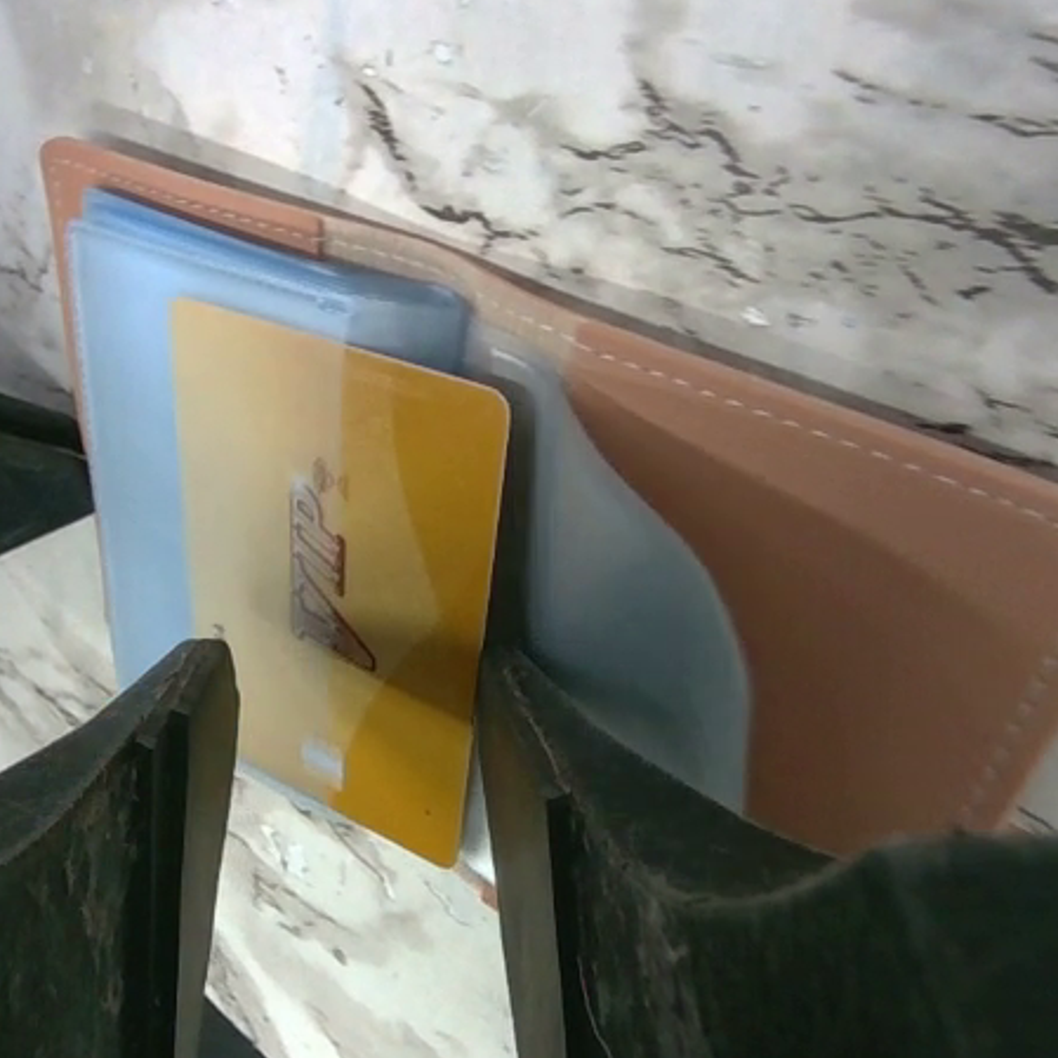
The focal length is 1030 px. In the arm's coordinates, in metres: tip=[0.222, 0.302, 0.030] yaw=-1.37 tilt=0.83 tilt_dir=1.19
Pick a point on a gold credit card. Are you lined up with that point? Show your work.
Gold credit card: at (345, 444)
Going straight down, the gripper lands at: (377, 650)
Gap right in the image ≈ -0.004 m
Gap up in the image ≈ 0.032 m
Image right, in the arm's axes = (cos(yaw), sin(yaw)) = (cos(-1.37), sin(-1.37)) = (0.199, -0.980)
Image up, in the arm's axes = (-sin(yaw), cos(yaw)) = (0.980, 0.199)
Move = gap right × image right + gap up × image up = -0.004 × (0.199, -0.980) + 0.032 × (0.980, 0.199) = (0.031, 0.010) m
Goal = tip + move = (0.222, 0.302) + (0.031, 0.010) = (0.253, 0.312) m
Distance to move = √(0.031² + 0.010²) = 0.033 m
Lined up (within 0.02 m)? 0.033 ≥ 0.02, so no
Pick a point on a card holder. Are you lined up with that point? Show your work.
Card holder: at (929, 576)
Going straight down, the gripper lands at: (377, 650)
Gap right in the image ≈ 0.069 m
Gap up in the image ≈ 0.033 m
Image right, in the arm's axes = (cos(yaw), sin(yaw)) = (cos(-1.37), sin(-1.37)) = (0.199, -0.980)
Image up, in the arm's axes = (-sin(yaw), cos(yaw)) = (0.980, 0.199)
Move = gap right × image right + gap up × image up = 0.069 × (0.199, -0.980) + 0.033 × (0.980, 0.199) = (0.046, -0.061) m
Goal = tip + move = (0.222, 0.302) + (0.046, -0.061) = (0.268, 0.241) m
Distance to move = √(0.046² + (-0.061)²) = 0.076 m
Lined up (within 0.02 m)? 0.076 ≥ 0.02, so no
